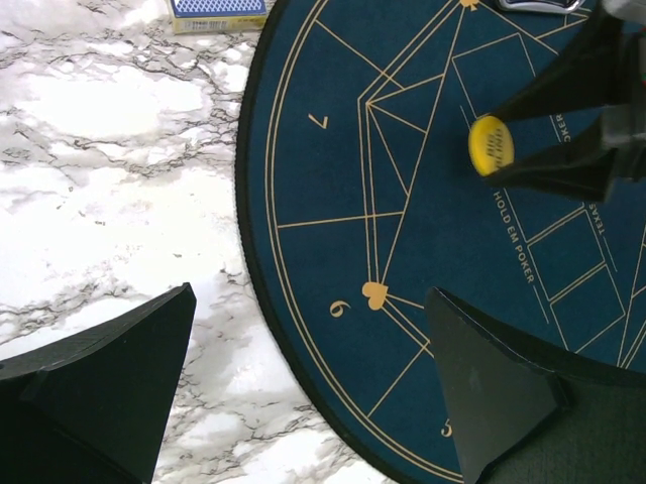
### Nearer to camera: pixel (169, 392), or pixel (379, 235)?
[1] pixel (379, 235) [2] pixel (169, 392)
2

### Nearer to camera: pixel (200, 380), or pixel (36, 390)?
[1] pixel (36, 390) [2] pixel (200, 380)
1

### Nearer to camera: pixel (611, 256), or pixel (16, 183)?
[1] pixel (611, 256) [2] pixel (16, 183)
2

